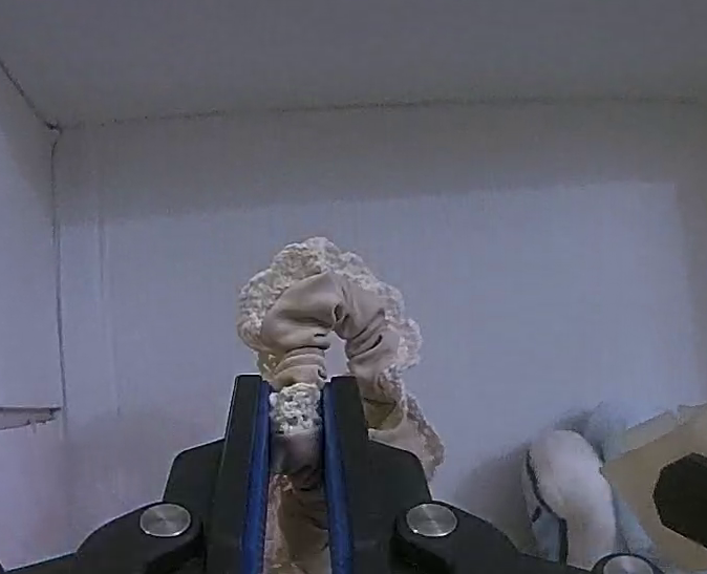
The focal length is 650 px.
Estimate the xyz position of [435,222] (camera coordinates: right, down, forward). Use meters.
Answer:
(0.031, -0.024, 0.241)

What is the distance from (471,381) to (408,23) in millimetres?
126

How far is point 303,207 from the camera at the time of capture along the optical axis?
235 millimetres

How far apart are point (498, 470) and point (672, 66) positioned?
17.3 cm

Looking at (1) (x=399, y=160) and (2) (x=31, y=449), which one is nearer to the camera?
(2) (x=31, y=449)

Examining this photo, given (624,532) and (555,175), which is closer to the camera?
(624,532)

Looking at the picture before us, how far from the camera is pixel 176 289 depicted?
22.5 cm

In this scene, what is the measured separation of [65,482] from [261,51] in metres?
0.162

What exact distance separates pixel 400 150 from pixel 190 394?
0.119 meters

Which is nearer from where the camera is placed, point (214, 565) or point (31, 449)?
point (214, 565)

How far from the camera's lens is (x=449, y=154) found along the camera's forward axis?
0.246 m

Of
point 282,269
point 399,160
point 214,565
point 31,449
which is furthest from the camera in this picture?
point 399,160

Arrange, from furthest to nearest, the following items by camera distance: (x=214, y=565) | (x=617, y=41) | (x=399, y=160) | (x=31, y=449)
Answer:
(x=399, y=160) → (x=617, y=41) → (x=31, y=449) → (x=214, y=565)

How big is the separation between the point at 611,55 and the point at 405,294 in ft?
0.392

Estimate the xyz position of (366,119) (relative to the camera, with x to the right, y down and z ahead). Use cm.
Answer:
(0.6, -6.5, 24.4)

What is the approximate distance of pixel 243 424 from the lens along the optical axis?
105 mm

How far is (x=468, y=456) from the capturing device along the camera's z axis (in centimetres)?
22.7

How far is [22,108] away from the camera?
0.630 feet

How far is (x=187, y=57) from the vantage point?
0.627ft

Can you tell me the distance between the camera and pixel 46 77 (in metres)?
0.187

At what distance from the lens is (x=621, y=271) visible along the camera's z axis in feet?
0.814

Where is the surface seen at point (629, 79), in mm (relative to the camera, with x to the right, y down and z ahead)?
(117, -83, 242)

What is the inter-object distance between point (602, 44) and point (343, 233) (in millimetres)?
119
